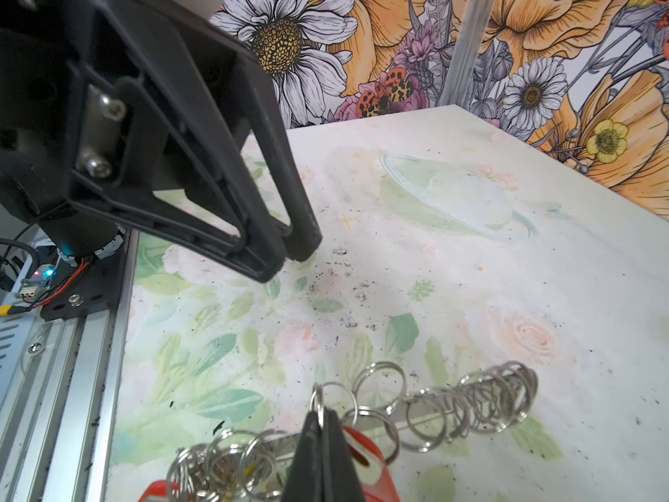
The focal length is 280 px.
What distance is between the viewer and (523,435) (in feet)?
0.736

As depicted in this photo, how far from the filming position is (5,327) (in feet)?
0.880

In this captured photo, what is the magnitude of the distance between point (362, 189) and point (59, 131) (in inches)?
15.51

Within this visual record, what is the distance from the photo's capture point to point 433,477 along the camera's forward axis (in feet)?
0.661

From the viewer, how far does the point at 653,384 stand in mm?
259

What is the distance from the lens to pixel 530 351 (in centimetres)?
27.5

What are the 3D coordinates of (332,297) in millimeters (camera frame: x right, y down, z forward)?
(-3, 49, 309)

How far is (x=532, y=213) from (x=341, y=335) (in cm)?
34.6

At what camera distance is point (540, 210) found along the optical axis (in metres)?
0.434

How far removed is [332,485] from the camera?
0.059m

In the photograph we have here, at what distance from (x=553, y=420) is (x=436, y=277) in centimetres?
15.4

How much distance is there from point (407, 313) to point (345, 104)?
1.794ft

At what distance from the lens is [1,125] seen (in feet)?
0.276

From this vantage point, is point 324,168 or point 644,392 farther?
point 324,168

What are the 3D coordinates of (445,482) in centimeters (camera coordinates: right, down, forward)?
(8.0, 15.7, 20.0)

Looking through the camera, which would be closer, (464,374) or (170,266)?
(464,374)

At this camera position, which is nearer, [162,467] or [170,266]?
[162,467]
